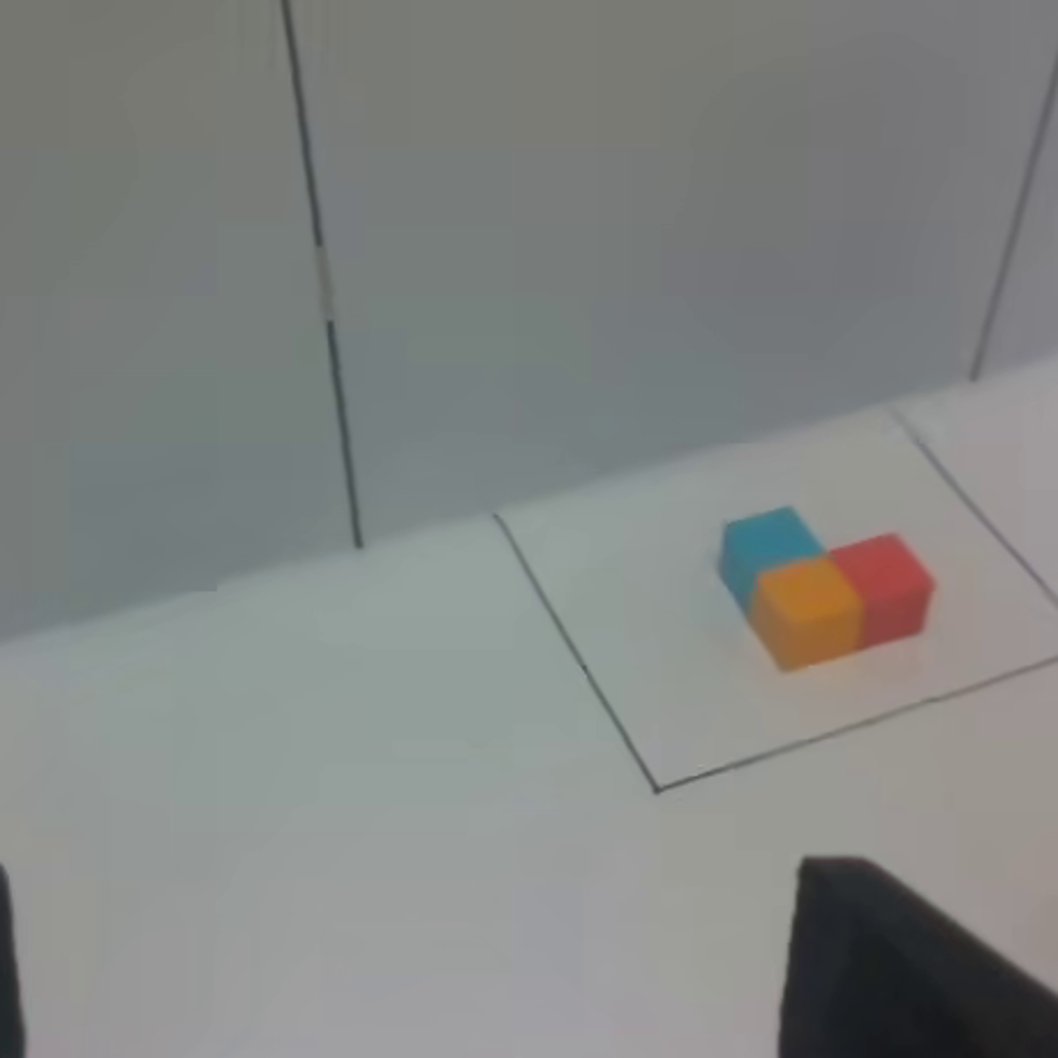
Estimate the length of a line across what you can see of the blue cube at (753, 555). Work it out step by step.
Actual size ≈ 5.3 cm
Edge pixels: (724, 578), (801, 519)
Size in pixels = sqrt((801 - 724)^2 + (578 - 519)^2) = 97 px
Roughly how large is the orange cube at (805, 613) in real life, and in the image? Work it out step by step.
Actual size ≈ 5.7 cm
Edge pixels: (753, 629), (861, 596)
Size in pixels = sqrt((861 - 753)^2 + (629 - 596)^2) = 113 px
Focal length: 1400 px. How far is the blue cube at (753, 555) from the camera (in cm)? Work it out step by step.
Depth = focal length * actual size / size in pixels = 1400 * 5.3 / 97 = 76.5 cm
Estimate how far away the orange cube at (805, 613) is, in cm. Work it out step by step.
Depth = focal length * actual size / size in pixels = 1400 * 5.7 / 113 = 70.6 cm
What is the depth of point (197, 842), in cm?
68.9
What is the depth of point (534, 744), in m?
0.71
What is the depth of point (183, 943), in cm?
64.8
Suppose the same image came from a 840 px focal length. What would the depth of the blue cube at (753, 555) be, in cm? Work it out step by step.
Depth = focal length * actual size / size in pixels = 840 * 5.3 / 97 = 45.9 cm
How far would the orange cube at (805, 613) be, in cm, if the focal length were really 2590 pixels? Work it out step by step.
Depth = focal length * actual size / size in pixels = 2590 * 5.7 / 113 = 130.6 cm
